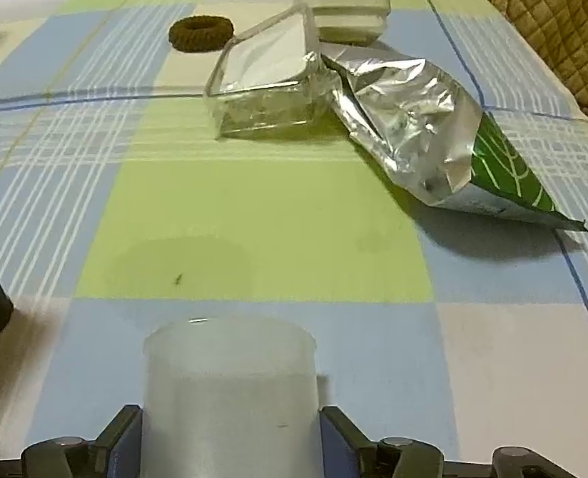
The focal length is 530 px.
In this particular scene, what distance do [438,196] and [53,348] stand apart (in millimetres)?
168

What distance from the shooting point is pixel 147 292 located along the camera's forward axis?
21.1cm

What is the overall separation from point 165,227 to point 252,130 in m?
0.091

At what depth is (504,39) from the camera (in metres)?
0.433

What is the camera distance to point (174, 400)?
12.6cm

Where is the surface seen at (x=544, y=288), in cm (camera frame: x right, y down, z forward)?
(11.3, 2.0, 22.2)

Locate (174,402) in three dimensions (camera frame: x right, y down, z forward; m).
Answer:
(-0.029, 0.040, 0.125)

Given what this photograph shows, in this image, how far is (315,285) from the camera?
0.218 m

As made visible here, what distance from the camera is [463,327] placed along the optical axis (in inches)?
8.05

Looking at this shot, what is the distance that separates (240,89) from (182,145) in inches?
1.77

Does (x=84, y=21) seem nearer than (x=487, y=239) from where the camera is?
No

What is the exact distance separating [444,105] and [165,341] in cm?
18.6

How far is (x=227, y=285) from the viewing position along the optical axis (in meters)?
0.215

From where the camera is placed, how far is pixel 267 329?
143 millimetres

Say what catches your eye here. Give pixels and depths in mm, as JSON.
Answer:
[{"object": "frosted plastic cup", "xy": [229, 425], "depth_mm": 121}]

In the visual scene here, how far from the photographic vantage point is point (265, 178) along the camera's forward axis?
26.9 centimetres

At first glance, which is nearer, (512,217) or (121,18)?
(512,217)

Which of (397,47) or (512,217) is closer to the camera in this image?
(512,217)
